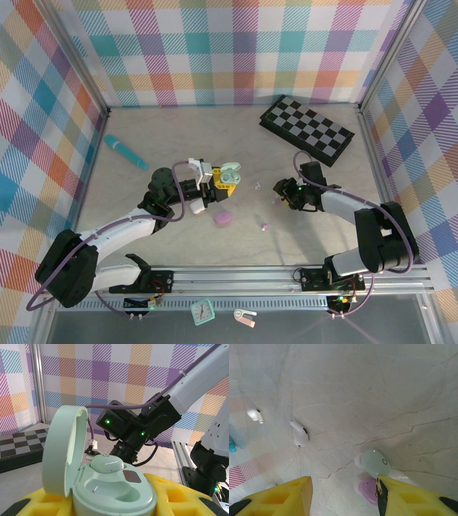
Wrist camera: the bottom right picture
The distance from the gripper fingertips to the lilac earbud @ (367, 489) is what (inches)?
Straight-line range from the fingertips to the lilac earbud @ (367, 489): 0.9 inches.

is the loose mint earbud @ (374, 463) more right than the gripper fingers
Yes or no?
yes

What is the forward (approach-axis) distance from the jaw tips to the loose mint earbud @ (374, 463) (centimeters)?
Along the gripper's pointing direction, the loose mint earbud @ (374, 463) lies ahead of the fingertips by 1.0 centimeters.

